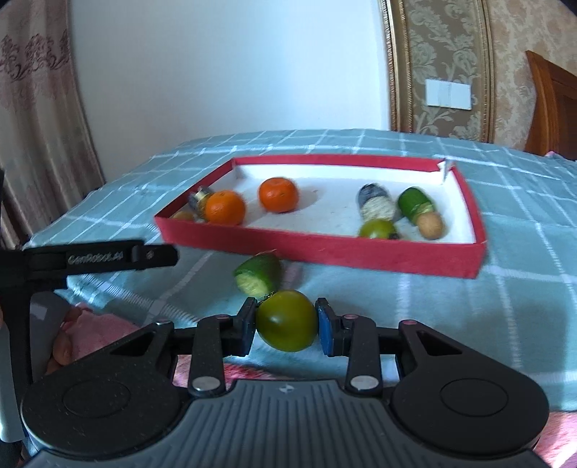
Prompt: how wide the green fruit located at column 287, row 319 is?
A: 0.4 cm B: 1.5 cm C: 2.9 cm D: 0.8 cm
Response: C

Prompt: depth of the green cylinder located at column 413, row 202
A: 58.0 cm B: 36.8 cm C: 14.9 cm D: 23.4 cm
Response: D

Prompt: Give the 3D distance separating the green cylinder located at column 413, row 202 and the green fruit located at column 287, row 319.
A: 10.8 cm B: 18.1 cm
Response: B

Prompt: Along the viewing direction, how far away is the green fruit located at column 287, row 319?
A: 11.9 cm B: 54.5 cm C: 116.8 cm D: 25.4 cm
Response: A

